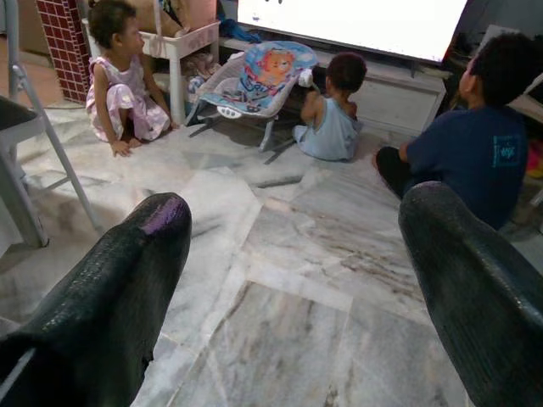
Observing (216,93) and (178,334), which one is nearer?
(178,334)

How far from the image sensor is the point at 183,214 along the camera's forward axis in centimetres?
9.2

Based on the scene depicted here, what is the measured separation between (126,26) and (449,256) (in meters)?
1.462

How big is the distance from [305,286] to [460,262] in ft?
3.184

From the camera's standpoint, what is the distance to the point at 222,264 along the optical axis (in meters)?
1.045

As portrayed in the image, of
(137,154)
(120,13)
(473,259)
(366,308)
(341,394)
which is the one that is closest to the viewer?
(473,259)

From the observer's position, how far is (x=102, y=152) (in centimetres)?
143.7

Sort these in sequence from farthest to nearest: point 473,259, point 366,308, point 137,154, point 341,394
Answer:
1. point 137,154
2. point 366,308
3. point 341,394
4. point 473,259

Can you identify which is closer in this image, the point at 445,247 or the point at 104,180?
the point at 445,247

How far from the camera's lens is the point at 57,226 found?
1.098 metres

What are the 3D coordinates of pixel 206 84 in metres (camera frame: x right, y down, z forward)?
(-0.290, -0.514, 1.529)

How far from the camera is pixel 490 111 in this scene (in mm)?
1003

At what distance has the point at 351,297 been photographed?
1.000 metres

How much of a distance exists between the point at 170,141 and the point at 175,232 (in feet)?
5.101

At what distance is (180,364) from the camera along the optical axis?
81.1cm

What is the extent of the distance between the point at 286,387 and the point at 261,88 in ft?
4.293

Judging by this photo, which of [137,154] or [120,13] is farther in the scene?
[137,154]

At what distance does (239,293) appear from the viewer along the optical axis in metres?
0.972

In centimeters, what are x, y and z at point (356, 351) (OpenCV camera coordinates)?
(21.4, 38.3, 87.7)

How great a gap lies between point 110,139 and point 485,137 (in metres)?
1.362

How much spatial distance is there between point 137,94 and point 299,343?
1.196m

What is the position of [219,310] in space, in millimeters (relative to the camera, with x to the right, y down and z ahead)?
(-142, 295, 927)

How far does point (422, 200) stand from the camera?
0.089 m
